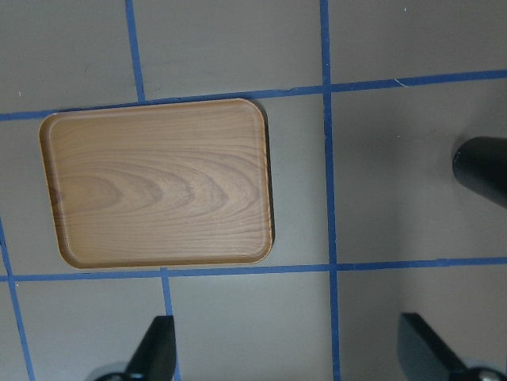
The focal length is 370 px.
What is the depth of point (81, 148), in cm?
51.1
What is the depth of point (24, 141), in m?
0.52
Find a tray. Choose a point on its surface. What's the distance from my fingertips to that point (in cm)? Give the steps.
Where the fingertips would meet: pixel (284, 323), depth ≈ 16.0 cm
Tray: pixel (159, 182), depth ≈ 51.1 cm
Forward = object depth - fingertip depth = 51.1 - 16.0 = 35.1 cm
Right of the fingertips ≈ -14.6 cm
Down from the fingertips ≈ -7.0 cm
Total distance = sqrt(forward^2 + right^2 + down^2) = sqrt(35.1^2 + (-14.6)^2 + (-7.0)^2) = 38.7 cm
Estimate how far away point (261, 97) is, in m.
0.48
